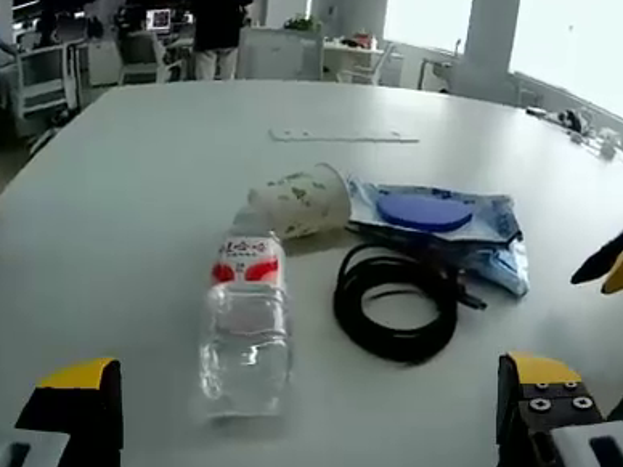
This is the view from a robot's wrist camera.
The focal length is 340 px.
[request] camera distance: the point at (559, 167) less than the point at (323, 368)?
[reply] No
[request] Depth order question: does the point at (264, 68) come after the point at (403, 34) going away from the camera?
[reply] No
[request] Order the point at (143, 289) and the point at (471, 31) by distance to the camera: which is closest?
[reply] point at (143, 289)
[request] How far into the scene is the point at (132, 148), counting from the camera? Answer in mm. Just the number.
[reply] 493
